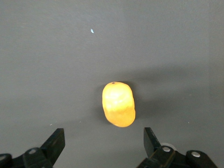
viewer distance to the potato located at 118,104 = 23.3 cm
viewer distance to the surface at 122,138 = 31.1 cm
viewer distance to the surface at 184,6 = 24.2 cm
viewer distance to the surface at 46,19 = 24.8 cm
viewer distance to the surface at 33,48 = 26.1 cm
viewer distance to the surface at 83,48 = 26.1 cm
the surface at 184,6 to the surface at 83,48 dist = 20.0 cm
